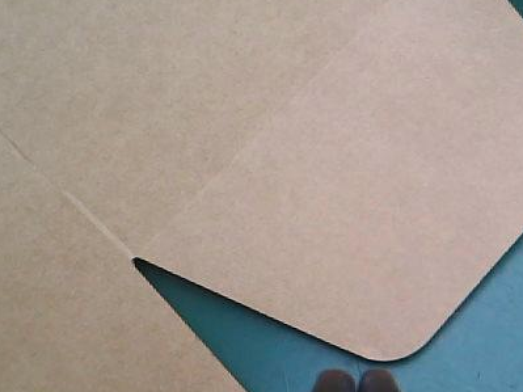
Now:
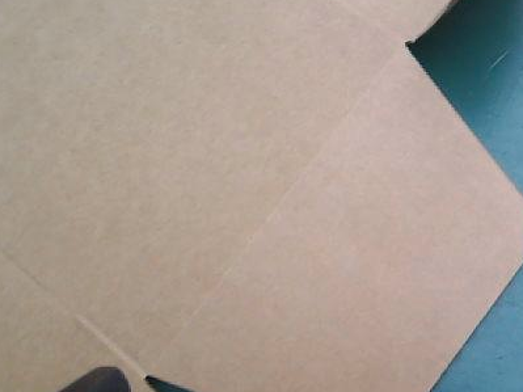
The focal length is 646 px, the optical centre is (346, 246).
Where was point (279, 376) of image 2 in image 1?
[289, 271]
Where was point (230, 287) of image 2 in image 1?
[241, 172]
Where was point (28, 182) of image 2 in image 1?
[29, 51]
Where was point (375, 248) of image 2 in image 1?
[412, 143]
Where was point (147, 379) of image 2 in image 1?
[135, 261]
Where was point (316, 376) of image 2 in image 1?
[332, 274]
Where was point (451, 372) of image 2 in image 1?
[492, 282]
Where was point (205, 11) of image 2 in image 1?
out of view
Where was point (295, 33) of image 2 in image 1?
out of view
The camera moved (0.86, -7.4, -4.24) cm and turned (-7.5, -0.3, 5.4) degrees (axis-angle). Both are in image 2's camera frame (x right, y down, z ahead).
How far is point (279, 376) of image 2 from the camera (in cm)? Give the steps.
In image 1: (289, 271)
Lens distortion: small
With the camera's turn undone = (289, 271) rotated by (7.5, 0.3, -5.4) degrees = (291, 192)
Disparity in y = 192 - 376 = -184 px
Pixels from centre = 192 - 246 = -54 px
Depth = (focal length * move down - pixels from centre * move ahead) / disparity = (646 * (-7.4) - (-54) * (-4.24)) / (-184) = (-4780.4 - 228.96) / (-184) = -5009.36 / (-184) = 27.2 cm
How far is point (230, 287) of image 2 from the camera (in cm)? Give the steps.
In image 1: (241, 172)
Lens distortion: small
With the camera's turn undone = (241, 172) rotated by (7.5, 0.3, -5.4) degrees = (231, 95)
Disparity in y = 95 - 287 = -192 px
Pixels from centre = 95 - 246 = -151 px
Depth = (focal length * move down - pixels from centre * move ahead) / disparity = (646 * (-7.4) - (-151) * (-4.24)) / (-192) = (-4780.4 - 640.24) / (-192) = -5420.64 / (-192) = 28.2 cm
